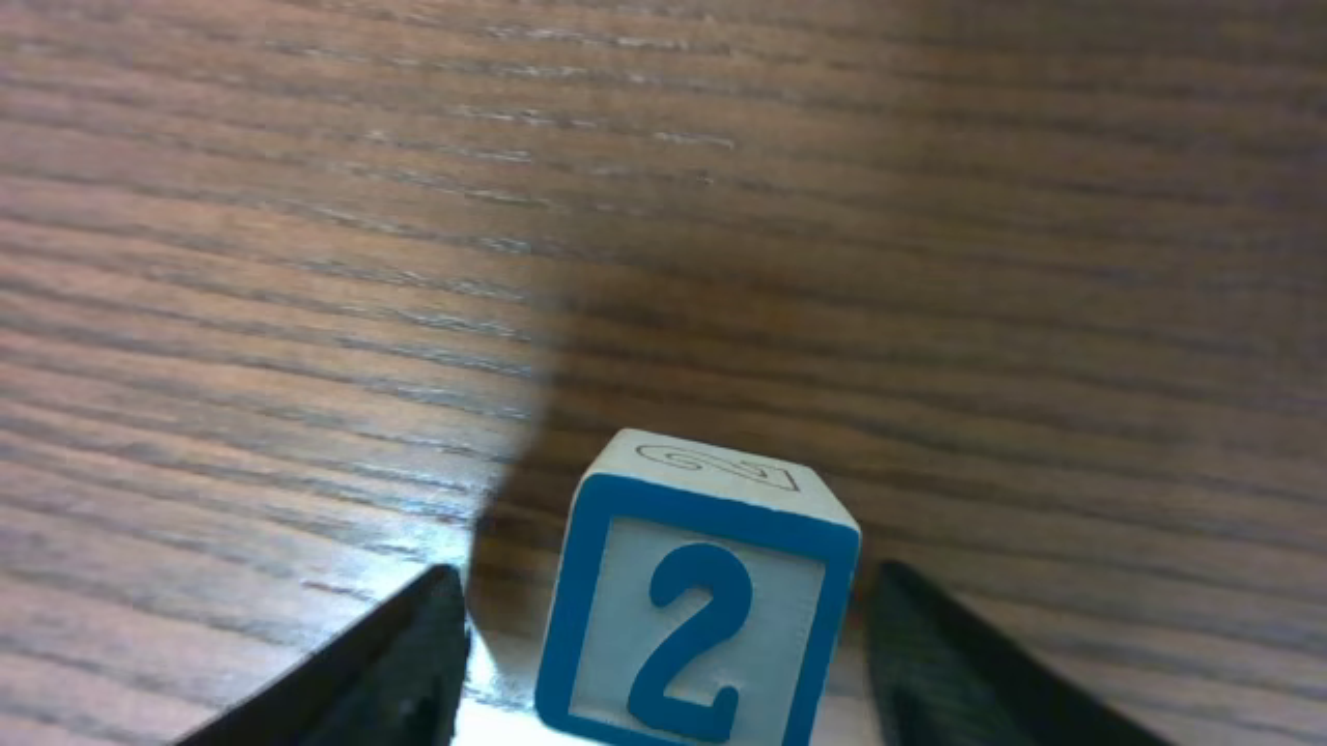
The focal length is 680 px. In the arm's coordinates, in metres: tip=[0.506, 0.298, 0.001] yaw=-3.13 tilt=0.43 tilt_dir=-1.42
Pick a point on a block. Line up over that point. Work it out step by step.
Block: pixel (712, 541)
Spot straight below the gripper: (655, 616)
Gap right in the picture ≈ 0.008 m
Gap up in the picture ≈ 0.018 m
Picture right, in the arm's axes = (cos(yaw), sin(yaw)) = (cos(-3.13), sin(-3.13)) = (-1.000, -0.012)
Picture up, in the arm's axes = (-sin(yaw), cos(yaw)) = (0.012, -1.000)
Move = gap right × picture right + gap up × picture up = 0.008 × (-1.000, -0.012) + 0.018 × (0.012, -1.000) = (-0.008, -0.018) m
Goal = tip + move = (0.506, 0.298) + (-0.008, -0.018) = (0.498, 0.280) m
Distance to move = √((-0.008)² + (-0.018)²) = 0.01970 m
Lined up before moving (within 0.02 m)? 0.01970 < 0.02, so yes
